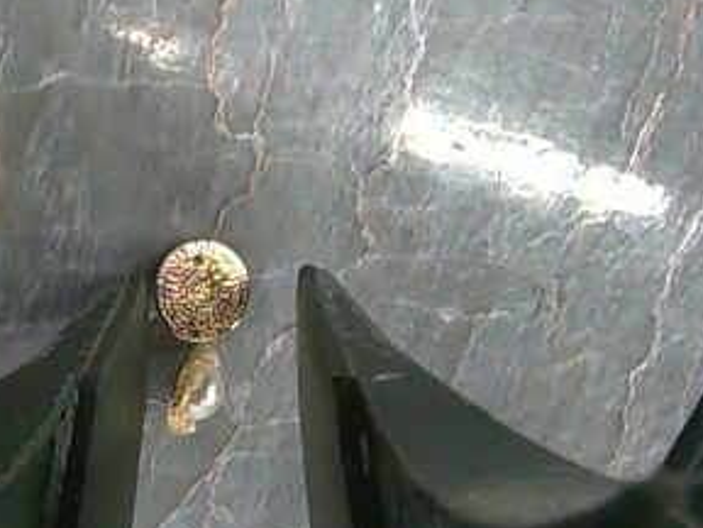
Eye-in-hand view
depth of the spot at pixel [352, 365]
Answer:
10.6 centimeters.
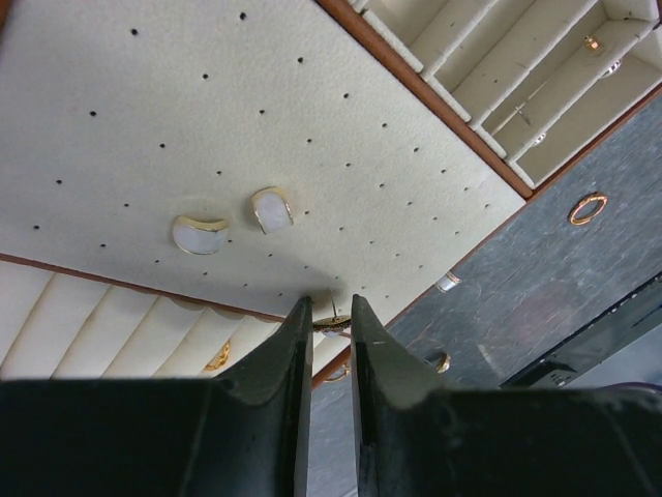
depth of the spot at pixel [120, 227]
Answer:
10.1 centimeters.
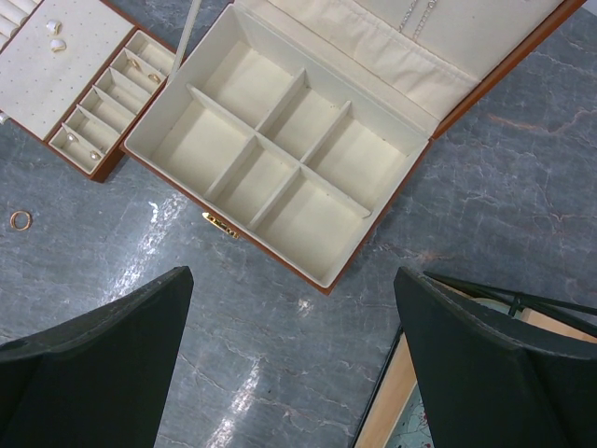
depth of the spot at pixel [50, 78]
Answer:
36.1 centimeters.
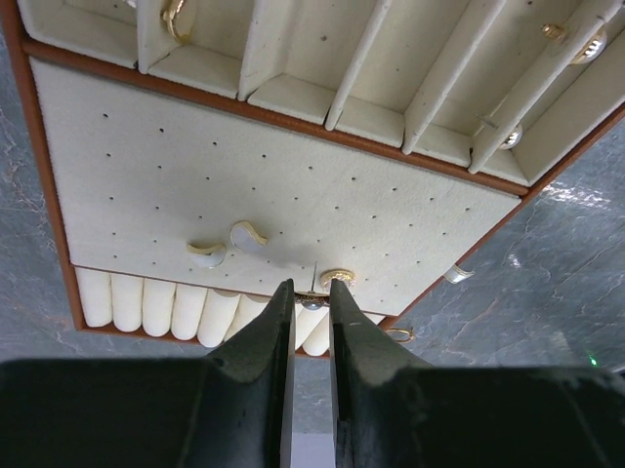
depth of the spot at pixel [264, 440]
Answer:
6.4 centimeters.
